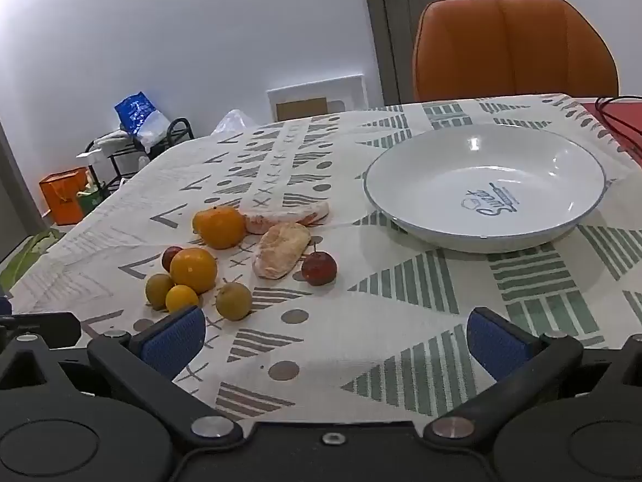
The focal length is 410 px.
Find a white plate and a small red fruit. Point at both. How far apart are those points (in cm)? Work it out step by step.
White plate: at (485, 186), depth: about 36.5 cm
Small red fruit: at (320, 268), depth: about 29.4 cm
Gap in the image plane: about 16.4 cm
Depth gap = 36.5 - 29.4 = 7.1 cm
Total distance = sqrt(gap in the image plane^2 + depth gap^2) = sqrt(16.4^2 + 7.1^2) = 17.9 cm
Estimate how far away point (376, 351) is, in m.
0.233
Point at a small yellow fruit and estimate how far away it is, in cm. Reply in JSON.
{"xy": [235, 298], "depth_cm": 27.5}
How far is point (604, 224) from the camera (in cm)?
28.4
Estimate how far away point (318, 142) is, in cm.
53.2
